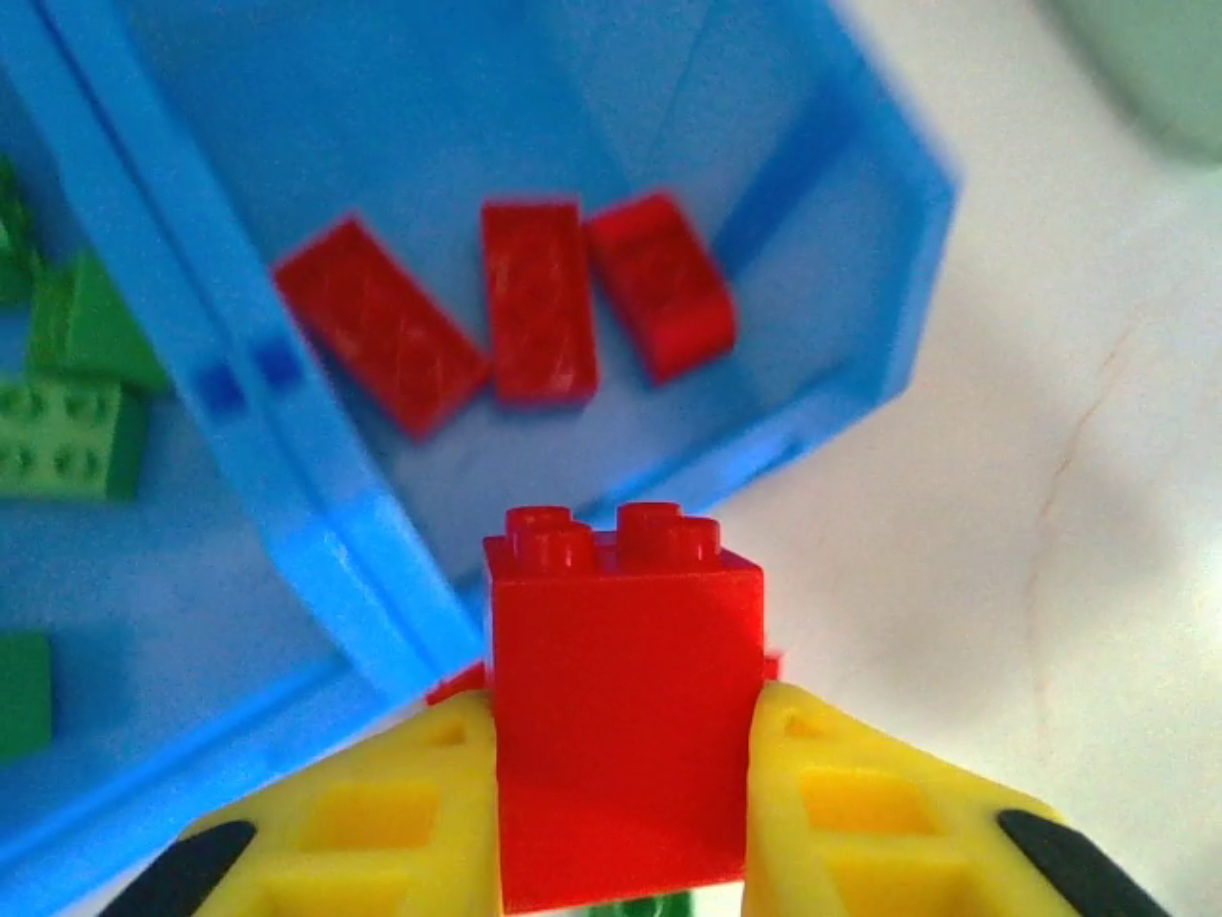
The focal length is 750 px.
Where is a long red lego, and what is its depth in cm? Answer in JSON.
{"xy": [631, 663], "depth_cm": 8.4}
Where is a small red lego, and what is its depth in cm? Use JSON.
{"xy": [354, 297], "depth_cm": 22.4}
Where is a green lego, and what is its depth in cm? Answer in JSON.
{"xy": [69, 430], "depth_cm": 20.4}
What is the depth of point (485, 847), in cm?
6.1
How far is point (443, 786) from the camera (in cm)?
7.0
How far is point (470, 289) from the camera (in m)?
0.253
